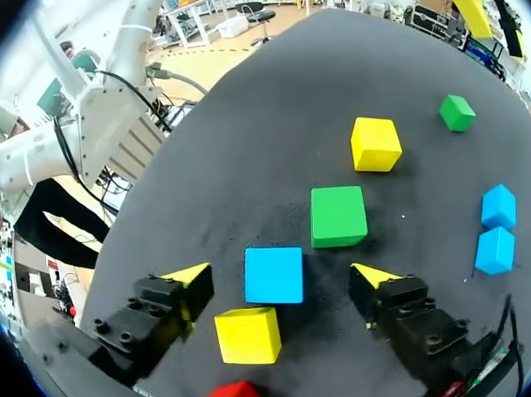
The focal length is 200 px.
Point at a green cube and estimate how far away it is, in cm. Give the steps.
Pixel: (339, 224)
Endpoints: (311, 218), (365, 215)
Size in the image = sqrt((365 - 311)**2 + (218 - 215)**2) = 54 px
Real size ~ 3.0 cm
Distance = focal length * real size / size in the image = 200 * 3.0 / 54 = 11.1 cm
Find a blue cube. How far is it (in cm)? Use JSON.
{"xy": [273, 268], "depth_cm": 9.6}
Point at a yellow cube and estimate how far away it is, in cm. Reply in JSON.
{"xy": [374, 140], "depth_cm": 12.1}
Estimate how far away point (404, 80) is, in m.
0.190
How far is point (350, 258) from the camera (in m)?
0.122
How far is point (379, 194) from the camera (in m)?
0.137
